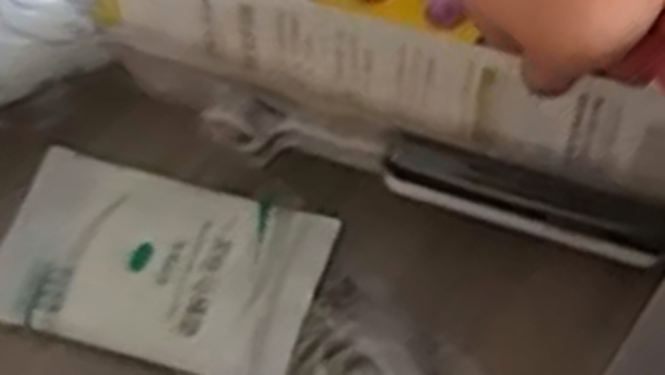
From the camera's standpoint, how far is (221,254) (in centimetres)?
54.1

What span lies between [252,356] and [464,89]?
0.416ft

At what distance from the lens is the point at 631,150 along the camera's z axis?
50.1 centimetres

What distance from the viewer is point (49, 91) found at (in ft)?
1.833

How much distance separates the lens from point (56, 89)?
0.560 metres

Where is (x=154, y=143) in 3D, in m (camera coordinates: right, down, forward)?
(-0.072, -0.018, 0.569)

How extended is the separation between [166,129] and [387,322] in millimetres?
121

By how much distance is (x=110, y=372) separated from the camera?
521mm

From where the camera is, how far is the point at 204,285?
1.747 ft

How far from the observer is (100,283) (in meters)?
0.534

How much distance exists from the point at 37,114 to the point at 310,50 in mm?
120

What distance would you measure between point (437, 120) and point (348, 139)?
3.5 centimetres

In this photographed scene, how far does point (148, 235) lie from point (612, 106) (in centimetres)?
18.4

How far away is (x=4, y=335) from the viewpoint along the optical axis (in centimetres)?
52.6

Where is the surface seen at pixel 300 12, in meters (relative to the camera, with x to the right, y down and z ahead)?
(-0.011, -0.063, 0.503)

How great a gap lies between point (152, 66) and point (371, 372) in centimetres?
14.3

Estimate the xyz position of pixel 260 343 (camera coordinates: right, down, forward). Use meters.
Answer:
(-0.027, 0.059, 0.526)

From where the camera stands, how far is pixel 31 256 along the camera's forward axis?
54.1 cm

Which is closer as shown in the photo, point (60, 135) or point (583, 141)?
point (583, 141)

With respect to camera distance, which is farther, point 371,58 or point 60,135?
point 60,135
